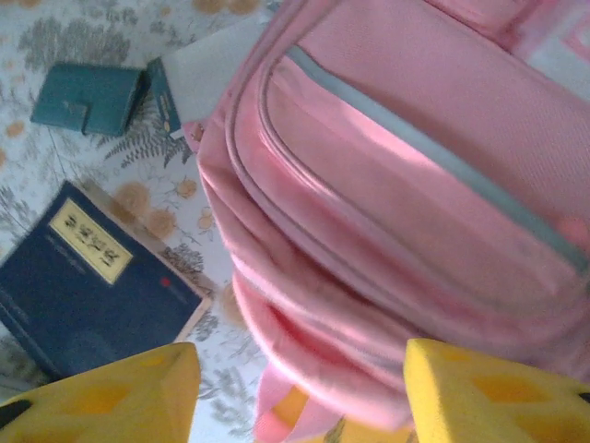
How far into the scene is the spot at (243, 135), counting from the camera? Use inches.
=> Close to 8.8 inches.
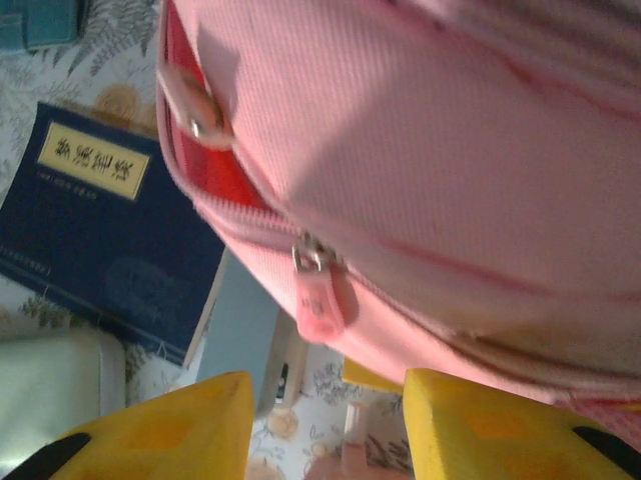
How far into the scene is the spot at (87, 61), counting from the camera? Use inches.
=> Close to 11.9 inches.
